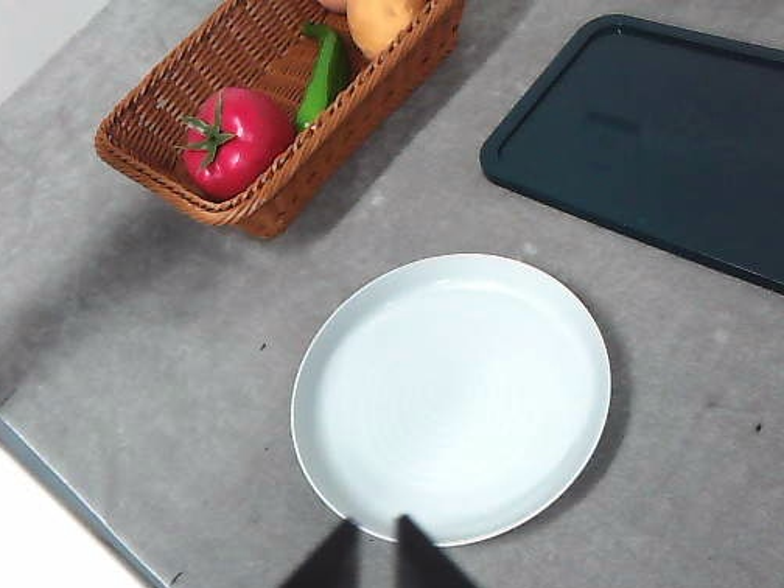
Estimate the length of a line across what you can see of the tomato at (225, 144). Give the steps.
True size: about 8.2 cm
Edges: (191, 179), (272, 98)
Apparent size = sqrt((272 - 191)^2 + (179 - 98)^2) = 115 px
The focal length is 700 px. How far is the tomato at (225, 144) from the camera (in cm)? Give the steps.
Depth = focal length * true size / apparent size = 700 * 8.2 / 115 = 49.9 cm
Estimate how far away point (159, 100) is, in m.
0.57
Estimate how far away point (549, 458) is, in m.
0.37
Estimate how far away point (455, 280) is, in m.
0.44
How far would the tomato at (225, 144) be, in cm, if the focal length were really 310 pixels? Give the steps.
Depth = focal length * true size / apparent size = 310 * 8.2 / 115 = 22.1 cm
